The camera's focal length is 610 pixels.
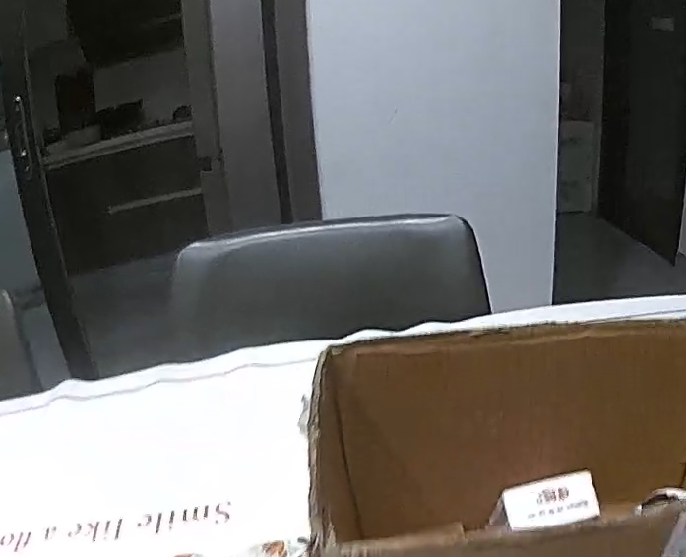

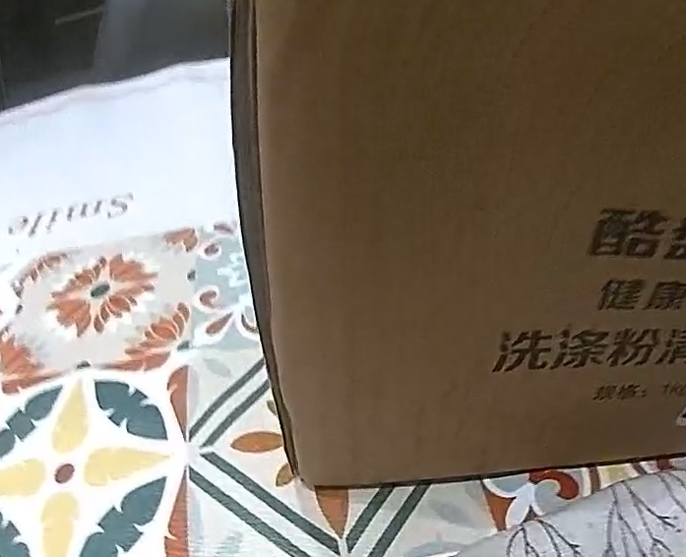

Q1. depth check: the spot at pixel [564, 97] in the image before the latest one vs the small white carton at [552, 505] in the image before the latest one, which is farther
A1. spot at pixel [564, 97] in the image before the latest one

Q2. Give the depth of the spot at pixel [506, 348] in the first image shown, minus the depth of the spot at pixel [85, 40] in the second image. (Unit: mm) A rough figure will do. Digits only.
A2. -2550

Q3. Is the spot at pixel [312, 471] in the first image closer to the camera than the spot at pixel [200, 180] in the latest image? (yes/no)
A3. yes

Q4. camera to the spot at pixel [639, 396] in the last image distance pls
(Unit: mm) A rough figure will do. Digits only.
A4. 149

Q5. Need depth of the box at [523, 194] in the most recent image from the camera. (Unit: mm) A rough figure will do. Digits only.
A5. 110

